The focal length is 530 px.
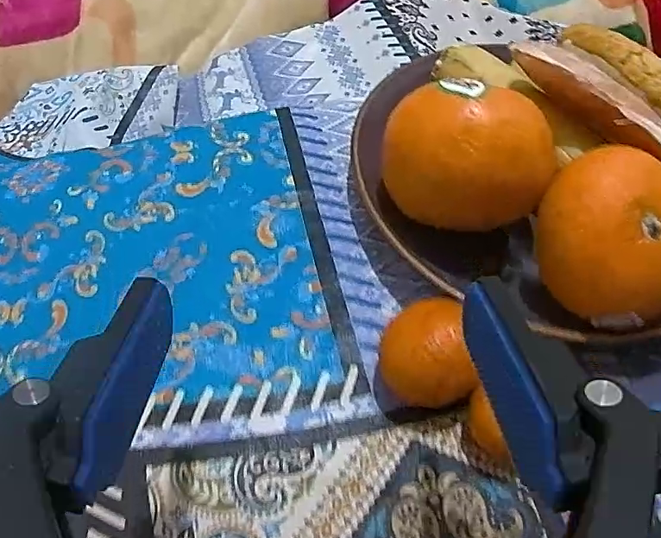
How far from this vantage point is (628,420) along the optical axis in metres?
0.070

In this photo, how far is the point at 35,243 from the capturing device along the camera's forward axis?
20.6cm

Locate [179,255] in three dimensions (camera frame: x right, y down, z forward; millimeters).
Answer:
(-61, -4, 209)

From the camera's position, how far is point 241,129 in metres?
0.254

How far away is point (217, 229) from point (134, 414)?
132 mm

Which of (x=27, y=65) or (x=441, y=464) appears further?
(x=27, y=65)

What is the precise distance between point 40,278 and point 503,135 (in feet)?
0.613

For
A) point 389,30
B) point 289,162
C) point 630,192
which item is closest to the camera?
point 630,192

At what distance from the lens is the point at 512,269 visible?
198 mm

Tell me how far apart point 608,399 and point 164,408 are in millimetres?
141

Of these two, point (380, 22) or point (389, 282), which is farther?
point (380, 22)

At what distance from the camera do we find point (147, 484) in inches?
6.12

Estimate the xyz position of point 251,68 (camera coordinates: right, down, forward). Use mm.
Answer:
(-59, -147, 371)

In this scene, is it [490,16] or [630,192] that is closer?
[630,192]

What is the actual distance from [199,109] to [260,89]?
0.048 meters

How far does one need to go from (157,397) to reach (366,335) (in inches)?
3.03

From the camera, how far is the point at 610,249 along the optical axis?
149 mm

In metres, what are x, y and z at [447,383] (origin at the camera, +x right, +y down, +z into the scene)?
(0.035, 0.036, 0.159)

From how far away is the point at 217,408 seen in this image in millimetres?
173

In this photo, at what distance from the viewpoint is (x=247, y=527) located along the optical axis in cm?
15.0

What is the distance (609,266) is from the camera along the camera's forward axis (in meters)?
0.150

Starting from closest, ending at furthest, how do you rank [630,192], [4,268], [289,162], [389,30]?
[630,192] → [4,268] → [289,162] → [389,30]

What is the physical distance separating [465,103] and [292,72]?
0.236 meters
